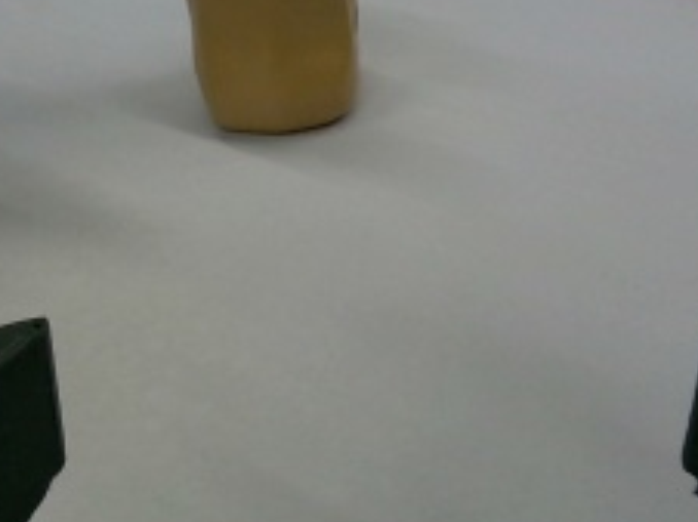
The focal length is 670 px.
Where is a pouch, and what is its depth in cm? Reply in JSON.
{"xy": [273, 26], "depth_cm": 23.7}
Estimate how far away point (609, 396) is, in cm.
17.3
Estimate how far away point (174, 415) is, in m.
0.18
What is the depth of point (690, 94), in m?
0.28
